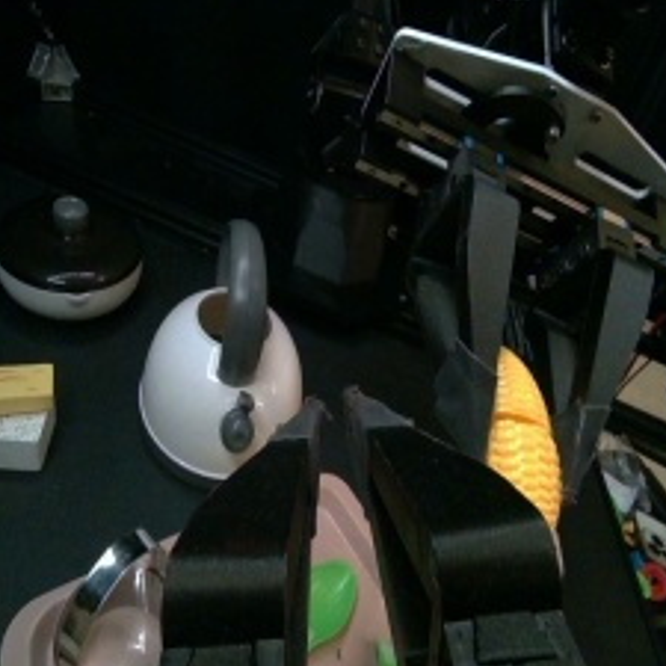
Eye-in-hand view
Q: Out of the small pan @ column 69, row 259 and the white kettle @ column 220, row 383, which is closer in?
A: white kettle
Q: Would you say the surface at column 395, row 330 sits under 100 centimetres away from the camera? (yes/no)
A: Yes
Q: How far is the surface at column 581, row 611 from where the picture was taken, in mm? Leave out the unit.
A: 345
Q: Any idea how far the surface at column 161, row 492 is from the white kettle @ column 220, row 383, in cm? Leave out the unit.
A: 7.0
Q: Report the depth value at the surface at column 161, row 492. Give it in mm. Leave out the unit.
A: 300
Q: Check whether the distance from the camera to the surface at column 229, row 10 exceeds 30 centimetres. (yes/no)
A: Yes
